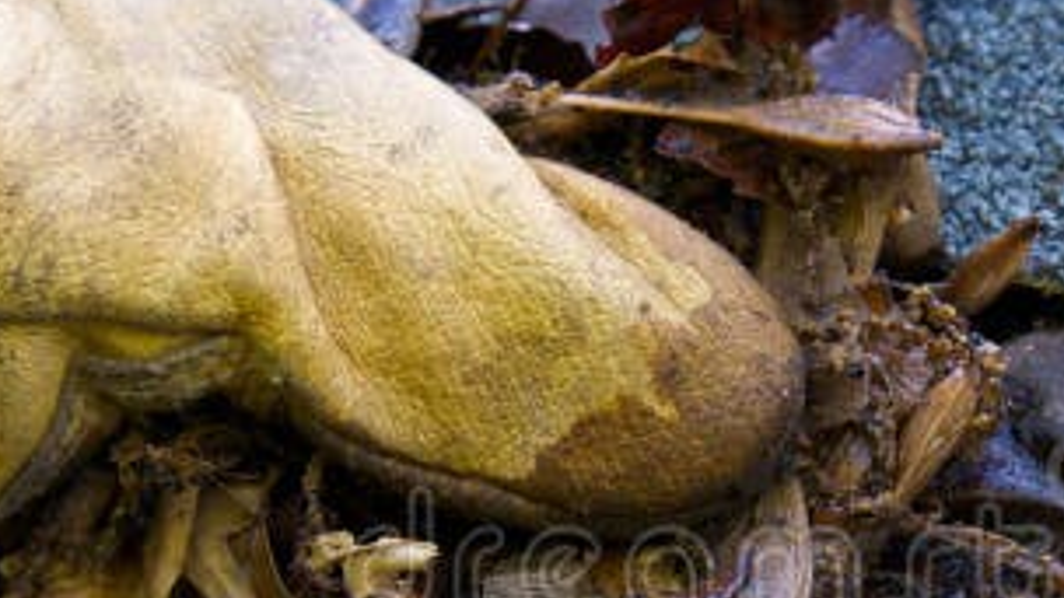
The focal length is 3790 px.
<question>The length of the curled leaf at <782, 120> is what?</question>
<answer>It measures roughly 5.4 centimetres.</answer>
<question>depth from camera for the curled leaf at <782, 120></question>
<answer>Somewhere near 54.3 centimetres.</answer>
